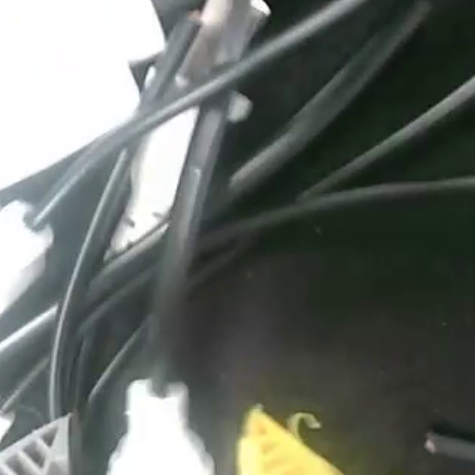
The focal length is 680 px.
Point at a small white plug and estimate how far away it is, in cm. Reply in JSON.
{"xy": [159, 472], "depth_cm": 13.8}
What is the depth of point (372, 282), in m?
0.138
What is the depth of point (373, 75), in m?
0.124
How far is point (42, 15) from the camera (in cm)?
10.9
